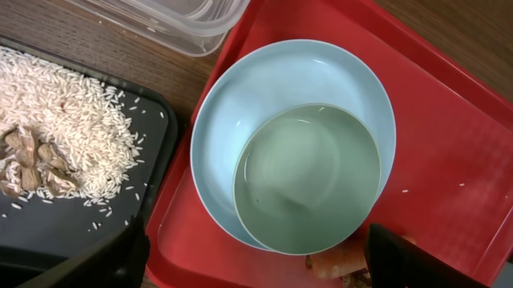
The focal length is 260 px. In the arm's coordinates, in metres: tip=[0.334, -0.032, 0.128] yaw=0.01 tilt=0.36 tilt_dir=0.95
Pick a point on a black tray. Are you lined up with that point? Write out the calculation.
Black tray: at (45, 235)
Going straight down, the gripper lands at: (222, 157)
Offset right in the image ≈ -0.145 m
Offset up in the image ≈ -0.060 m
Image right, in the arm's axes = (cos(yaw), sin(yaw)) = (cos(0.01), sin(0.01)) = (1.000, 0.010)
Image up, in the arm's axes = (-sin(yaw), cos(yaw)) = (-0.010, 1.000)
Move = offset right * image right + offset up * image up = -0.145 * (1.000, 0.010) + (-0.060) * (-0.010, 1.000) = (-0.144, -0.061) m
New position = tip + move = (0.334, -0.032) + (-0.144, -0.061) = (0.190, -0.093) m
Distance to move = sqrt((-0.144)^2 + (-0.061)^2) = 0.156 m
Lined up (within 0.02 m)? 0.156 >= 0.02, so no
